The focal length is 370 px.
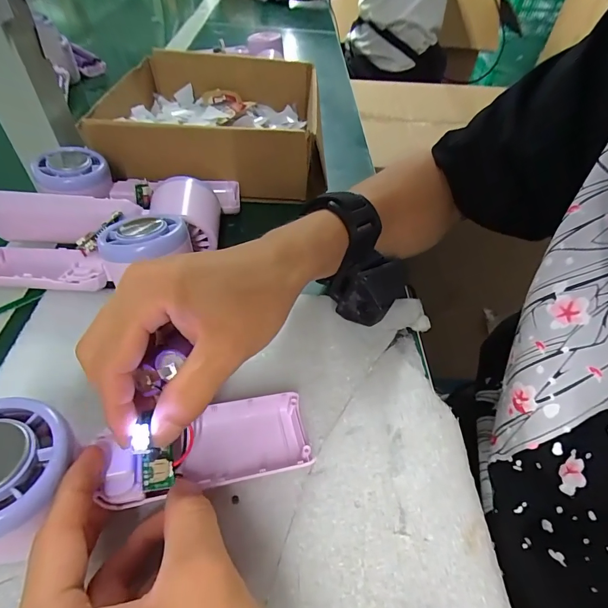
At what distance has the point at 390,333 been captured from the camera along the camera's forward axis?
0.276 m

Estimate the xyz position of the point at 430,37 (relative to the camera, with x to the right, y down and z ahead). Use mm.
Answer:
(365, -770, 1081)

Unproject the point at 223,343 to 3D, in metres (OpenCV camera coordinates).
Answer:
(-0.038, 0.019, 0.177)

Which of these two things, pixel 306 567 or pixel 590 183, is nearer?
pixel 306 567

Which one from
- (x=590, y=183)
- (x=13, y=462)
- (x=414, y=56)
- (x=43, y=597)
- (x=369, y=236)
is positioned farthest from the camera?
(x=414, y=56)

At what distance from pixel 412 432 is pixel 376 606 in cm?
8.6

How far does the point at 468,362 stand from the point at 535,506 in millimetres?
729

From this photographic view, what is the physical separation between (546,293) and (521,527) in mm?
139

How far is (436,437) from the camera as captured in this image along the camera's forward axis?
0.721ft

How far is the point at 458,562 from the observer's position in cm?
18.0

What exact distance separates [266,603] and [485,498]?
175mm

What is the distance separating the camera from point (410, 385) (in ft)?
0.793

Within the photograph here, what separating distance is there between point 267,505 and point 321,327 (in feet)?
0.399

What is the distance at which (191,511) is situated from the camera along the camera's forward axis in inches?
5.85

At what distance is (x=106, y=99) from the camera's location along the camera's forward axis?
14.57 inches

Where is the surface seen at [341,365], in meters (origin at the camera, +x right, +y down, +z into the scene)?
(0.025, 0.041, 0.251)

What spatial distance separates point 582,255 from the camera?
0.203 m

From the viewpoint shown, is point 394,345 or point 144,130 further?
point 144,130

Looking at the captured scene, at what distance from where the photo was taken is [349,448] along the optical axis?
21.4 centimetres

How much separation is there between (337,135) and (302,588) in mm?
477

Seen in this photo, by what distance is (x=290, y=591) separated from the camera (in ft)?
0.561

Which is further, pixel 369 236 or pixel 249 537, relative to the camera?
pixel 369 236

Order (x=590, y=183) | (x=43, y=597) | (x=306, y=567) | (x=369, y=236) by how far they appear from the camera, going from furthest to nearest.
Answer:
1. (x=369, y=236)
2. (x=590, y=183)
3. (x=306, y=567)
4. (x=43, y=597)
